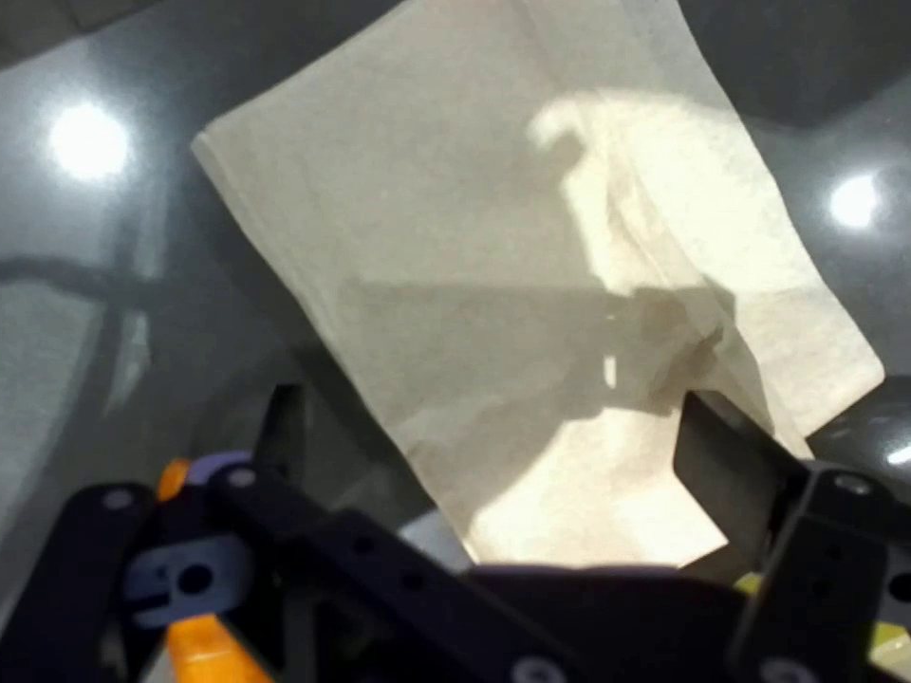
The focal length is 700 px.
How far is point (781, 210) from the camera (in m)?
0.192
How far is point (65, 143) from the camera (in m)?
0.179
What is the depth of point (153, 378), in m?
0.188
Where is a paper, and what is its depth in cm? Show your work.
Pixel: (415, 218)
Edges: (361, 400), (758, 152)
Apparent size = sqrt((758 - 361)**2 + (400 - 152)**2) = 468 px
Real size ~ 12.8 cm
Depth = focal length * real size / apparent size = 700 * 12.8 / 468 = 19.1 cm
